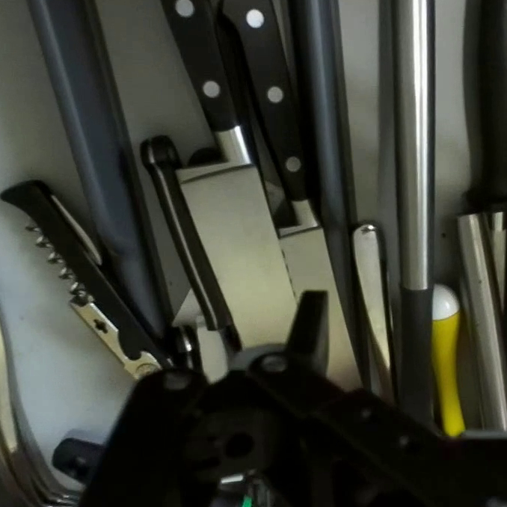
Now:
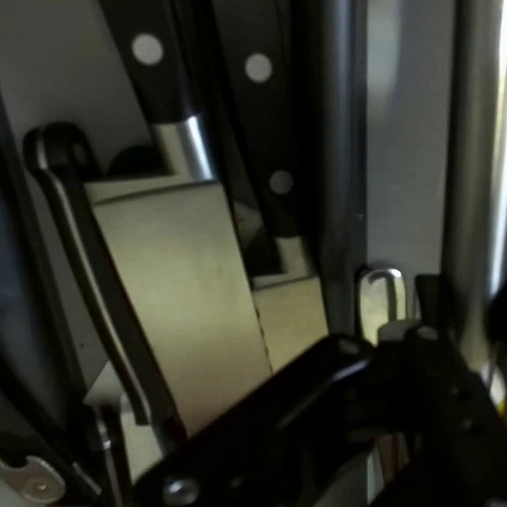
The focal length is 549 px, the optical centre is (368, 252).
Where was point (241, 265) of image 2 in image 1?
[271, 220]
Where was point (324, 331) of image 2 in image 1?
[328, 266]
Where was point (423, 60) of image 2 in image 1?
[382, 81]
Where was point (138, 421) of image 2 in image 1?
[209, 328]
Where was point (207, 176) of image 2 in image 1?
[247, 161]
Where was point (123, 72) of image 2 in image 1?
[197, 103]
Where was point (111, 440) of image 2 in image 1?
[191, 345]
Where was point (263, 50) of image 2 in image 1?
[277, 84]
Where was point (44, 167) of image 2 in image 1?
[152, 162]
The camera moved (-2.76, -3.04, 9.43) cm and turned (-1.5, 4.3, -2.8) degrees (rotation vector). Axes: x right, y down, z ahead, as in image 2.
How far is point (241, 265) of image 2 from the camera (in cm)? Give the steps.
Same point in image 1: (271, 220)
Lens distortion: small
Without the rotation = (271, 220) rotated by (1.5, -4.3, 2.8) degrees = (230, 199)
Shift in y = 199 - 265 = -66 px
Pixels from centre = 199 - 252 = -53 px
Depth = (focal length * move down - pixels from centre * move ahead) / shift = (549 * (-3.04) - (-53) * 9.43) / (-66) = (-1668.96 - (-499.79)) / (-66) = -1169.17 / (-66) = 17.7 cm
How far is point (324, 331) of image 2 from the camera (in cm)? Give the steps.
Same point in image 1: (328, 266)
Lens distortion: small
Without the rotation = (328, 266) rotated by (1.5, -4.3, 2.8) degrees = (286, 249)
Shift in y = 249 - 331 = -82 px
Pixels from centre = 249 - 252 = -3 px
Depth = (focal length * move down - pixels from centre * move ahead) / shift = (549 * (-3.04) - (-3) * 9.43) / (-82) = (-1668.96 - (-28.29)) / (-82) = -1640.67 / (-82) = 20.0 cm
